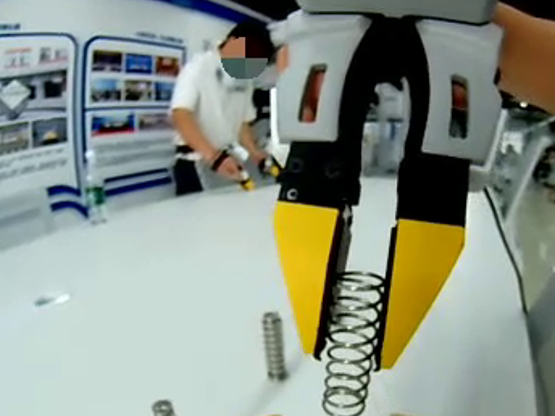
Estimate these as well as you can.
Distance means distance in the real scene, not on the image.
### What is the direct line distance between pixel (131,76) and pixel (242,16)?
That's roughly 153.1 centimeters.

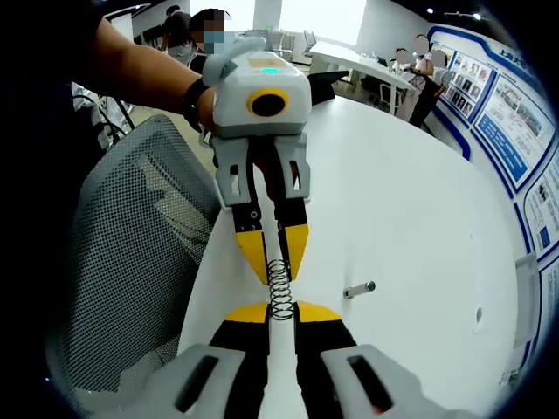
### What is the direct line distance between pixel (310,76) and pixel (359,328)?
That's roughly 49.6 centimeters.

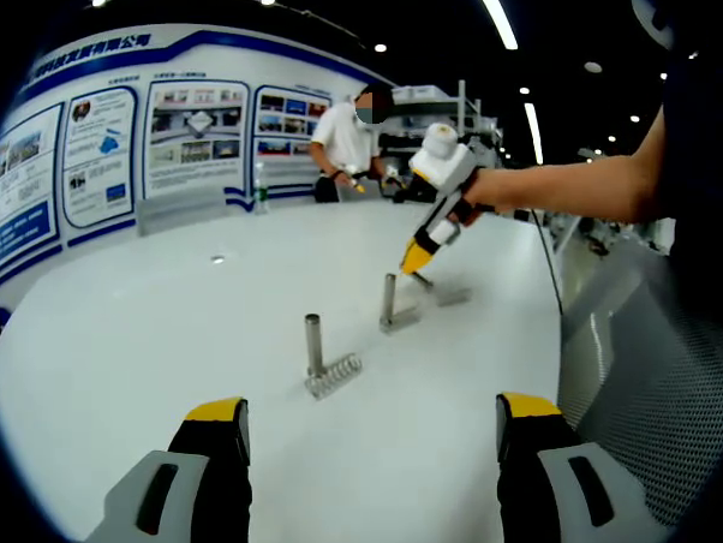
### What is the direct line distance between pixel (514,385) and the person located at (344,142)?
That's roughly 158.5 centimeters.

